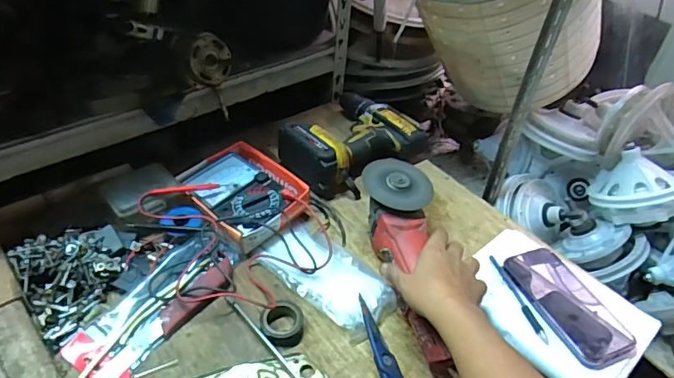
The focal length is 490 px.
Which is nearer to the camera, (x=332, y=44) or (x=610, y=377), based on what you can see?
(x=610, y=377)

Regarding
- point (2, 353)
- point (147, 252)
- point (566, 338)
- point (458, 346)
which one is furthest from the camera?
point (147, 252)

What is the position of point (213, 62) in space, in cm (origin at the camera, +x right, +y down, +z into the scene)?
(-19.2, -19.6, 76.3)

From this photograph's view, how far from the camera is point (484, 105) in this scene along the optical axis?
2.968ft

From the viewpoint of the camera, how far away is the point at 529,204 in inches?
32.84

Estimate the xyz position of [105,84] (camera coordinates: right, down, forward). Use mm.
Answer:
(-332, -149, 706)

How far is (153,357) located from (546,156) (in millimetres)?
731

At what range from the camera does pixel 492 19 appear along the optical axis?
70.5 centimetres

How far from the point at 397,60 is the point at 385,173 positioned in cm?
46.1

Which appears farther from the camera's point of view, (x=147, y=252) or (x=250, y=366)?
(x=147, y=252)

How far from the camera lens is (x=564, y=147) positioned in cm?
87.4

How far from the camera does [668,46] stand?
1036 millimetres

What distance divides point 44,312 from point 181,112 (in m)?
0.327

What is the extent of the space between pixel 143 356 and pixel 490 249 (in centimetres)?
45.8

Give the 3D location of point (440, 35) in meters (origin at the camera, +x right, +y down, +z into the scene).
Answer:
(0.167, -0.248, 0.793)

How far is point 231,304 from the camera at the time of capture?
0.596 meters

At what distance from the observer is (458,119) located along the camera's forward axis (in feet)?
3.426

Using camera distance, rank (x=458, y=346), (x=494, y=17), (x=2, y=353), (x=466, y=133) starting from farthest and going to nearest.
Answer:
(x=466, y=133)
(x=494, y=17)
(x=2, y=353)
(x=458, y=346)

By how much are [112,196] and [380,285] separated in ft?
1.223

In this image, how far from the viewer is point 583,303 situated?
602 millimetres

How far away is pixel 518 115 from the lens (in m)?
0.748

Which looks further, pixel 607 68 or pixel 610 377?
pixel 607 68

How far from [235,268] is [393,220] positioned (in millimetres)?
214
